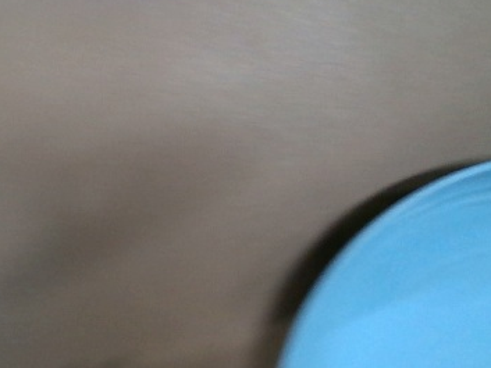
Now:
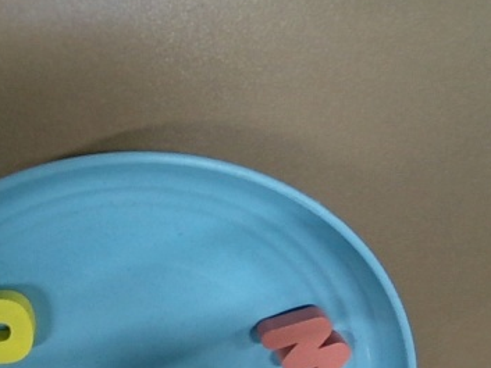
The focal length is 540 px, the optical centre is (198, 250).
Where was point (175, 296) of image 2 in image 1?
out of view
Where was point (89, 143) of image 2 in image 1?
[438, 163]
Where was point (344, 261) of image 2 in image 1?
out of view
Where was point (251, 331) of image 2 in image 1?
out of view
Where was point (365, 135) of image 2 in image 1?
out of view
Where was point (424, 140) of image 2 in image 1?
out of view
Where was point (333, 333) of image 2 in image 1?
out of view
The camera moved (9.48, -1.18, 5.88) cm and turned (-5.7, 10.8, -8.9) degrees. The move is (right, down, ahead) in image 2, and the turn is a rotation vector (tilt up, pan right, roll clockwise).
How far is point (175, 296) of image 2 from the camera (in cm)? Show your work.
Same point in image 1: out of view, so can't triangulate
Depth by eye: about 18.6 cm
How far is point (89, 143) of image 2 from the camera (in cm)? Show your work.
Same point in image 1: (438, 163)
Lens distortion: small
With the camera's turn undone = (438, 163) rotated by (5.7, -10.8, 8.9) degrees = (341, 143)
Shift in x = 341 - 89 = 252 px
Pixels from centre = 341 - 198 = 143 px
Depth = (focal length * move right - pixels from centre * move ahead) / shift = (540 * 9.48 - 143 * 5.88) / 252 = (5119.2 - 840.84) / 252 = 4278.36 / 252 = 17.0 cm
